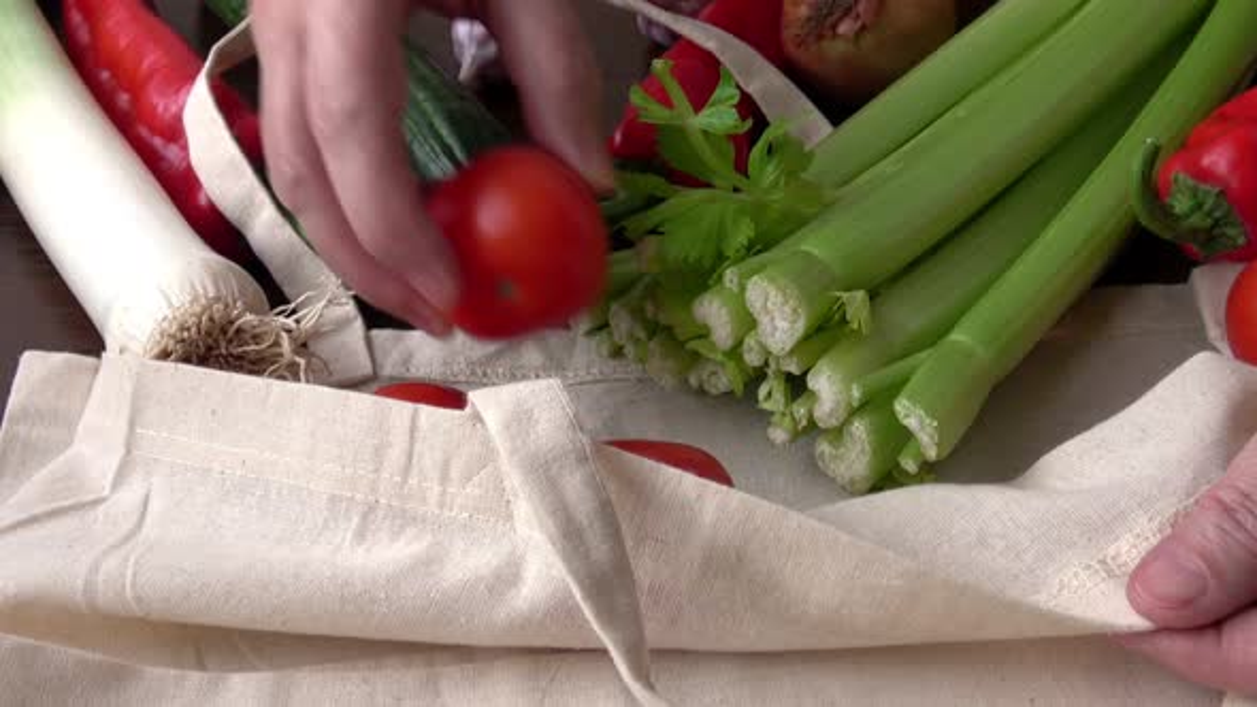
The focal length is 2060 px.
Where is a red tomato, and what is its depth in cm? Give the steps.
Location: (523, 241)
Opposite edges: (501, 148), (540, 329)
Size in pixels = √((540 - 501)² + (329 - 148)²) = 185 px
True size ≈ 5.7 cm
Distance from the camera = focal length · true size / size in pixels = 2060 · 5.7 / 185 = 63.5 cm
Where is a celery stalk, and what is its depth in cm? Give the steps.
Location: (970, 256)
Opposite edges: (817, 409), (1174, 56)
Size in pixels = √((1174 - 817)² + (409 - 56)²) = 502 px
True size ≈ 18.4 cm
Distance from the camera = focal length · true size / size in pixels = 2060 · 18.4 / 502 = 75.5 cm
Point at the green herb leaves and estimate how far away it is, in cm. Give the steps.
Location: (723, 188)
Opposite edges: (655, 62), (753, 254)
Size in pixels = √((753 - 655)² + (254 - 62)²) = 216 px
True size ≈ 7.6 cm
Distance from the camera = focal length · true size / size in pixels = 2060 · 7.6 / 216 = 72.5 cm
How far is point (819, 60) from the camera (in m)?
0.850
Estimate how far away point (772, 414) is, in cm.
74.8
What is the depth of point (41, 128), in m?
0.796
